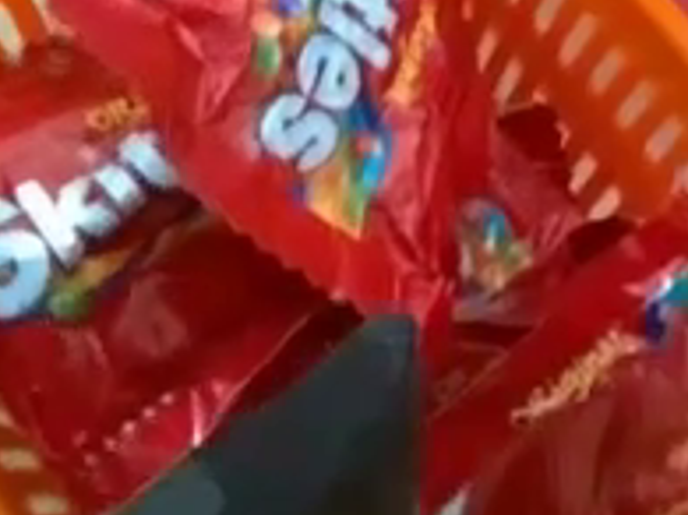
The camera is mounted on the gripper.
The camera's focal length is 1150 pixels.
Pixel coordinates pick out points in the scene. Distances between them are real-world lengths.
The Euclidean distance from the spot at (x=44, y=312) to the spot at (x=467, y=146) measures 63 mm.
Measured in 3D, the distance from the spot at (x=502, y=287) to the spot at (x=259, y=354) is 39 mm.
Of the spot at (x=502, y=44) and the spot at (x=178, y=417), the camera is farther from the spot at (x=502, y=44).
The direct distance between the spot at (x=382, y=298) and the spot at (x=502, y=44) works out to 61 mm.
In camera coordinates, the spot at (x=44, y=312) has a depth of 147 mm.
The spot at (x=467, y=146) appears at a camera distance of 168 mm.
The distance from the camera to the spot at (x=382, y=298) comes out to 144 mm.
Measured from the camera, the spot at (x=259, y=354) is 152 mm away.
